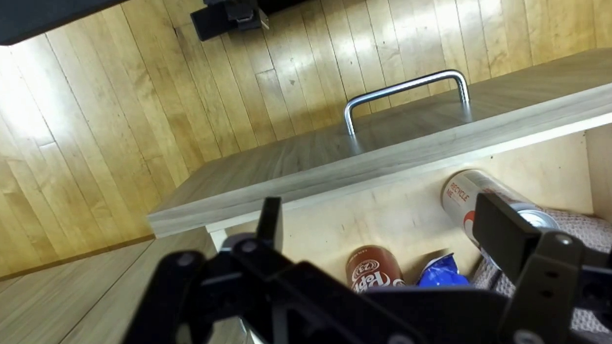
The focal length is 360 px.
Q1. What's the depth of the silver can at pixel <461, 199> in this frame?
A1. 32.3 cm

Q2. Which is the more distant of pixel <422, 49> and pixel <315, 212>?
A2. pixel <422, 49>

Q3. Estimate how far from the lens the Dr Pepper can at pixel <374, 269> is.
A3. 36.7 cm

